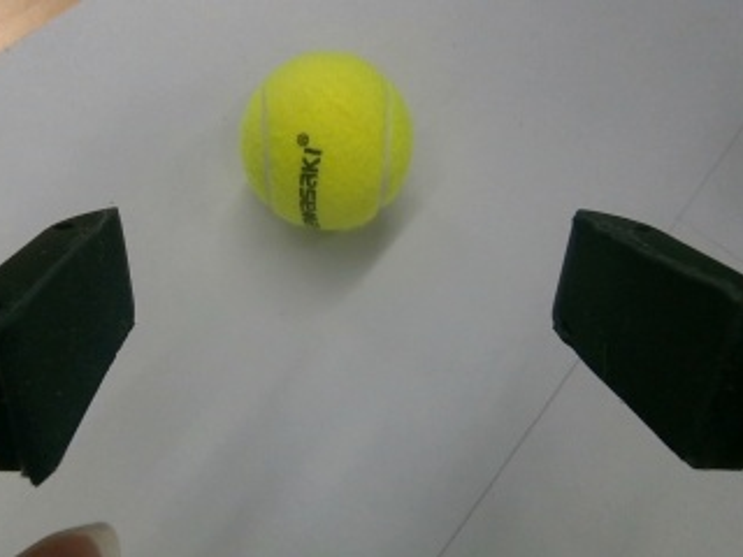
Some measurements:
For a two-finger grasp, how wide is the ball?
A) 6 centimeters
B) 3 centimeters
A
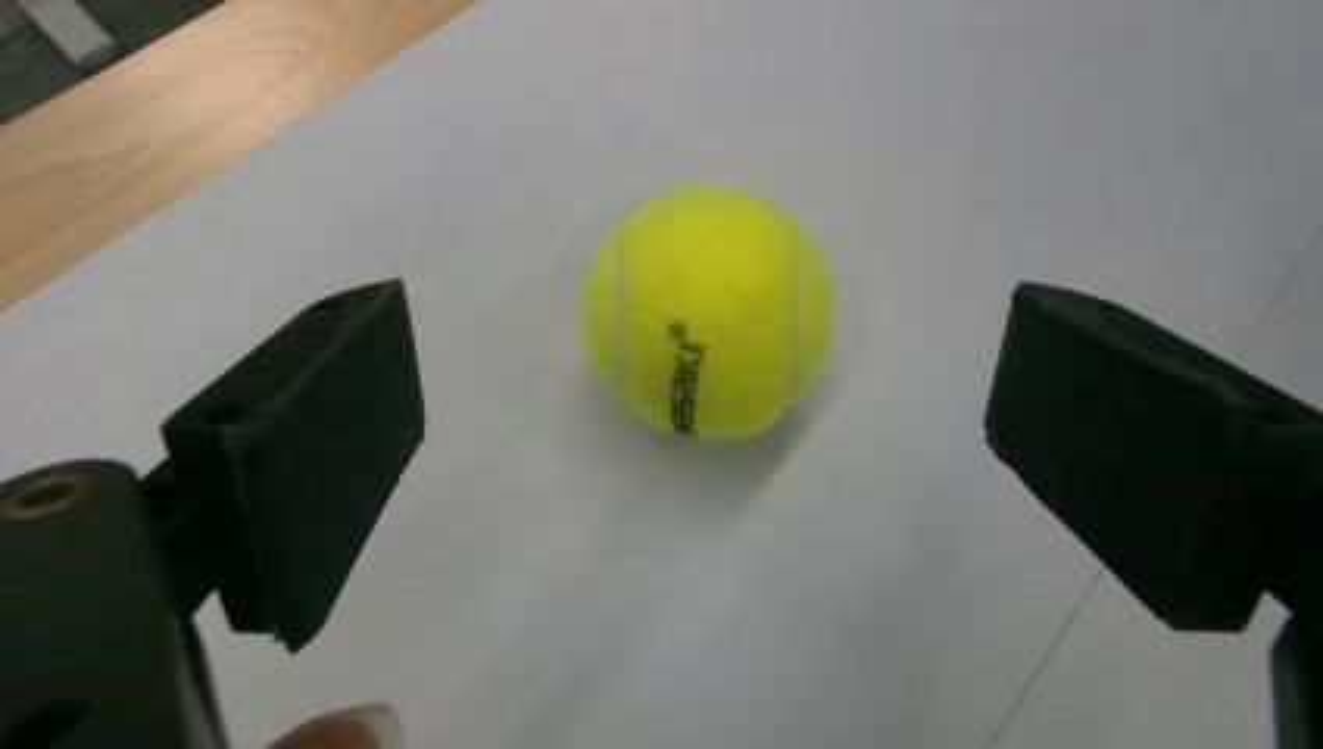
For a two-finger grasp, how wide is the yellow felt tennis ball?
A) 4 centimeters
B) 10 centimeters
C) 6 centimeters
C
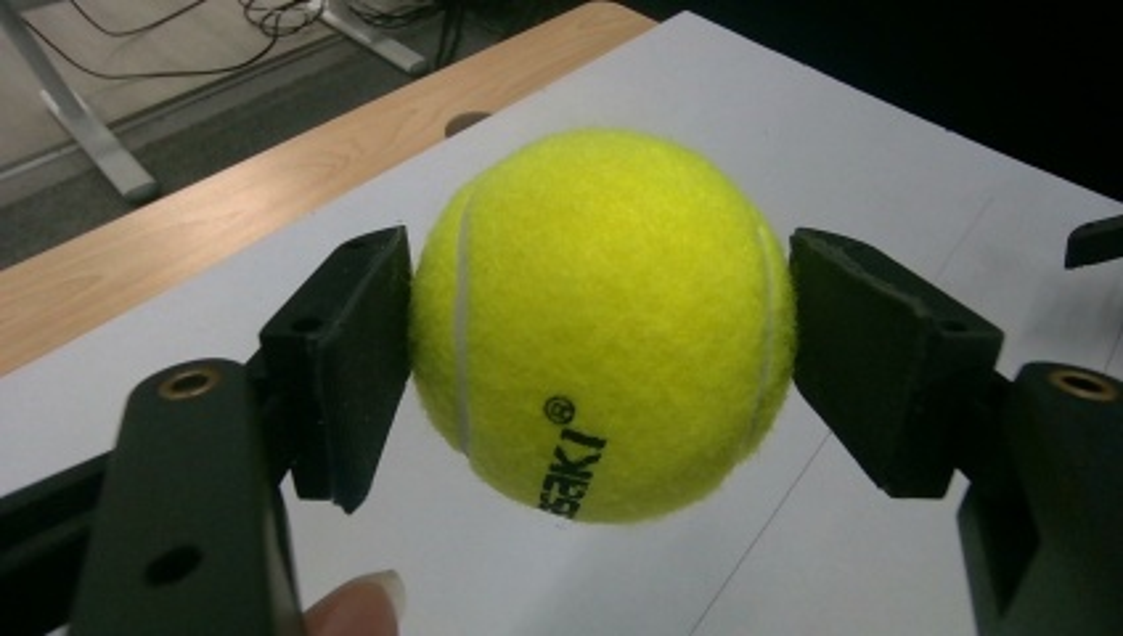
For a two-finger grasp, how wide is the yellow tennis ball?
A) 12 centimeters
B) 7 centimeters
B
